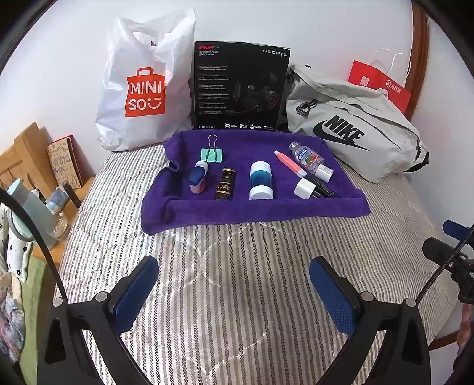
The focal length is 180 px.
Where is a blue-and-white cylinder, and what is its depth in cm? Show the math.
Location: (261, 180)
Edge pixels: (250, 180), (271, 179)
Apparent size = sqrt((271 - 250)**2 + (180 - 179)**2) = 21 px
Real size ~ 3.3 cm
Distance from the camera = focal length * real size / apparent size = 180 * 3.3 / 21 = 28.3 cm
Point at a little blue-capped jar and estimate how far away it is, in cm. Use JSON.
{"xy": [197, 180], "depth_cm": 26.5}
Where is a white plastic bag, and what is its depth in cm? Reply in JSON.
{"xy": [142, 88], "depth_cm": 26.2}
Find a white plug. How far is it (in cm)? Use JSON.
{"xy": [304, 188], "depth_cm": 28.1}
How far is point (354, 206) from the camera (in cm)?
26.5
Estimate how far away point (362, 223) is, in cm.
27.4
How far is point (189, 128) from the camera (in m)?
0.410
